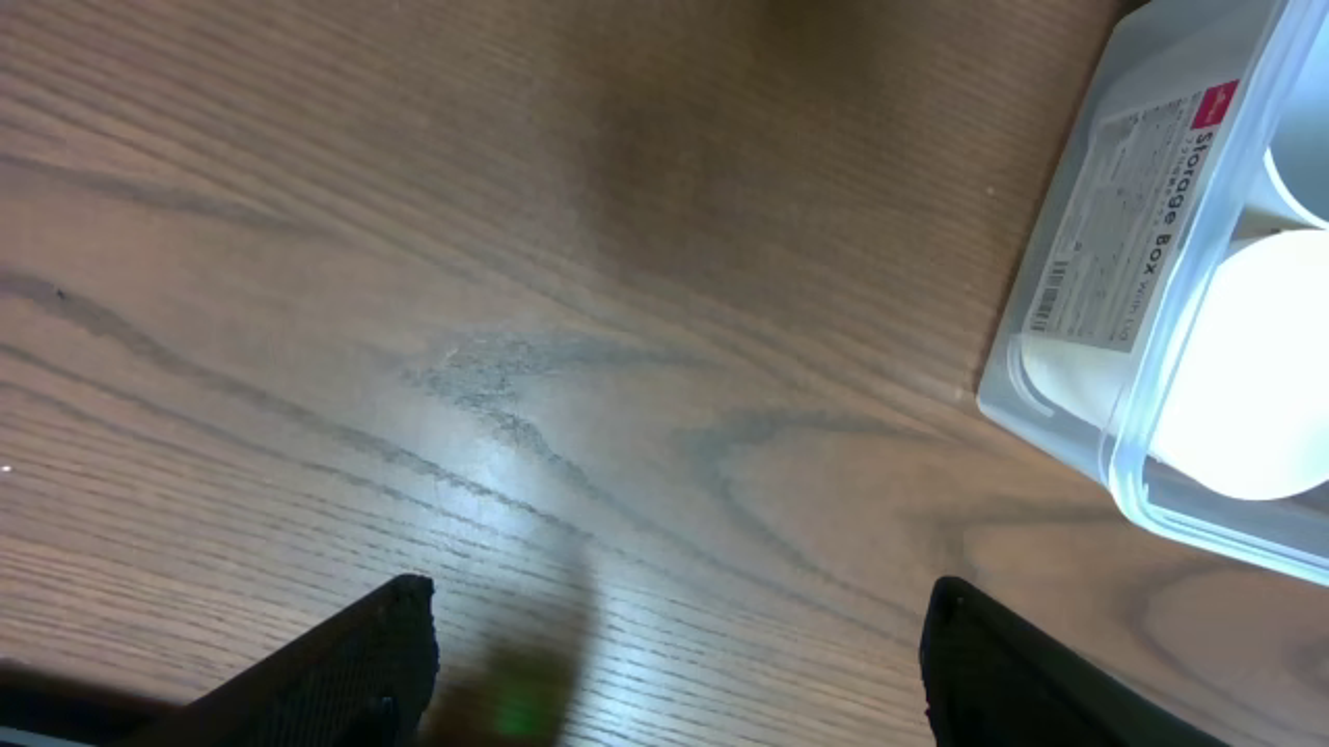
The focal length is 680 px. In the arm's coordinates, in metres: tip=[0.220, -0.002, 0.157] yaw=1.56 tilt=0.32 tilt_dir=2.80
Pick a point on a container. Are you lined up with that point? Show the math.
Container: pixel (1155, 376)
Where the gripper would land: (626, 398)
Error right in the picture ≈ 0.134 m
Error up in the picture ≈ 0.023 m
Picture right, in the arm's axes = (cos(yaw), sin(yaw)) = (cos(1.56), sin(1.56)) = (0.011, 1.000)
Picture up, in the arm's axes = (-sin(yaw), cos(yaw)) = (-1.000, 0.011)
Move = error right × picture right + error up × picture up = 0.134 × (0.011, 1.000) + 0.023 × (-1.000, 0.011) = (-0.022, 0.134) m
Goal = tip + move = (0.220, -0.002) + (-0.022, 0.134) = (0.198, 0.132) m
Distance to move = √((-0.022)² + 0.134²) = 0.136 m
Lined up (within 0.02 m)? 0.136 ≥ 0.02, so no
